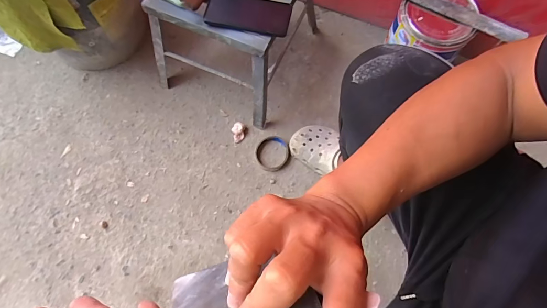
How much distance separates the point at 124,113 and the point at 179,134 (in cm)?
15.4

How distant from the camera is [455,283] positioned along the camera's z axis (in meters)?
0.368

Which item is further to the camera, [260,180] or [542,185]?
[260,180]

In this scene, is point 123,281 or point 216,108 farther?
point 216,108

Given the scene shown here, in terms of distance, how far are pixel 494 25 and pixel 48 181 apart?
41.43 inches

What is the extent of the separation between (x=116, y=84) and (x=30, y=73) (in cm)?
23.2

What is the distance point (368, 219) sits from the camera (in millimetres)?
259

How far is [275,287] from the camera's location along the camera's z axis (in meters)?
0.158

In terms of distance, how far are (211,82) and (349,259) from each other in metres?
0.757

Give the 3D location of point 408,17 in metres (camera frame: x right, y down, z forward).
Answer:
(0.289, -0.292, 0.697)

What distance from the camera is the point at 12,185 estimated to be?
2.535ft

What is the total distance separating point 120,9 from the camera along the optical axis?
766mm

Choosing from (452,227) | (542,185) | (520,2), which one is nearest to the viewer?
(542,185)

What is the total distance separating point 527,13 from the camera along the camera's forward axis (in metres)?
0.724

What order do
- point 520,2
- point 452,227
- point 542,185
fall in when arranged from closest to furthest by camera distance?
point 542,185
point 452,227
point 520,2

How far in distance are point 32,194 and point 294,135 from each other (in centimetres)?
63.2

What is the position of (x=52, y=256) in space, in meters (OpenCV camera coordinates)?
(-0.490, 0.228, 0.726)

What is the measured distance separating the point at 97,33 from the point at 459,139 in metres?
0.791

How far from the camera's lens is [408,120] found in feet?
0.942

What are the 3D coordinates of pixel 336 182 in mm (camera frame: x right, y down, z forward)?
(51, 23, 267)

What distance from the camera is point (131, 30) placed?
2.710 ft

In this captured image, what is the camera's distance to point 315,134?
0.781 metres

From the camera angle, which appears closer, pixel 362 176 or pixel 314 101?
pixel 362 176
